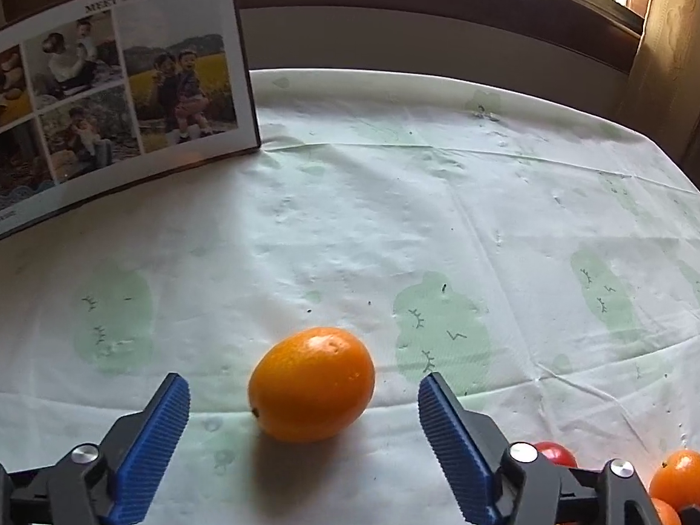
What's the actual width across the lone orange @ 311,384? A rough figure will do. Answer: 4 centimeters.
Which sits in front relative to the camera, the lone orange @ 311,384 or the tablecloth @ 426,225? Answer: The lone orange.
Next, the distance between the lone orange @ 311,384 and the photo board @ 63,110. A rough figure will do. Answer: 23 centimeters.
